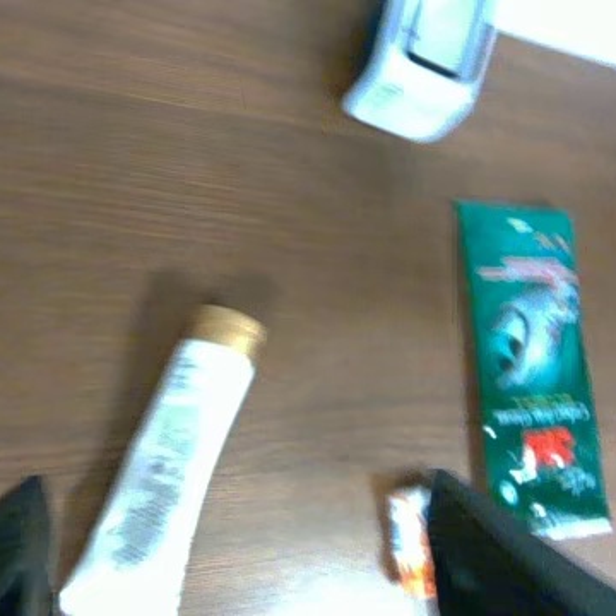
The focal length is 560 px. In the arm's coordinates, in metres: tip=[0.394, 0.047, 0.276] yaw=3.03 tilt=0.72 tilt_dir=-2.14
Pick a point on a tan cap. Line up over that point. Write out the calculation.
Tan cap: pixel (223, 325)
Where the gripper would land: (75, 433)
Error right in the picture: about 0.085 m
Error up in the picture: about 0.070 m
Picture right, in the arm's axes = (cos(yaw), sin(yaw)) = (cos(3.03), sin(3.03)) = (-0.994, 0.111)
Picture up, in the arm's axes = (-sin(yaw), cos(yaw)) = (-0.111, -0.994)
Move = error right * picture right + error up * picture up = 0.085 * (-0.994, 0.111) + 0.070 * (-0.111, -0.994) = (-0.092, -0.060) m
Goal = tip + move = (0.394, 0.047) + (-0.092, -0.060) = (0.302, -0.013) m
Length of the move = sqrt((-0.092)^2 + (-0.060)^2) = 0.110 m
Already lined up (within 0.02 m)? 0.110 >= 0.02, so no
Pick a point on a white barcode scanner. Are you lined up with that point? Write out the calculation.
White barcode scanner: pixel (413, 94)
Where the gripper would land: (75, 433)
Error right in the picture: about 0.238 m
Error up in the picture: about 0.265 m
Picture right, in the arm's axes = (cos(yaw), sin(yaw)) = (cos(3.03), sin(3.03)) = (-0.994, 0.111)
Picture up, in the arm's axes = (-sin(yaw), cos(yaw)) = (-0.111, -0.994)
Move = error right * picture right + error up * picture up = 0.238 * (-0.994, 0.111) + 0.265 * (-0.111, -0.994) = (-0.266, -0.237) m
Goal = tip + move = (0.394, 0.047) + (-0.266, -0.237) = (0.128, -0.190) m
Length of the move = sqrt((-0.266)^2 + (-0.237)^2) = 0.356 m
Lined up (within 0.02 m)? 0.356 >= 0.02, so no
